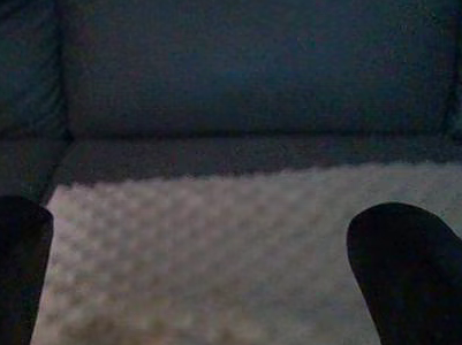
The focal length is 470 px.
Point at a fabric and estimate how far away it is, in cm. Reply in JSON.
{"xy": [318, 33], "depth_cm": 58.5}
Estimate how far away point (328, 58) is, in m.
0.590
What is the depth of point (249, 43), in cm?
59.1
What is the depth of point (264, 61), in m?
0.594
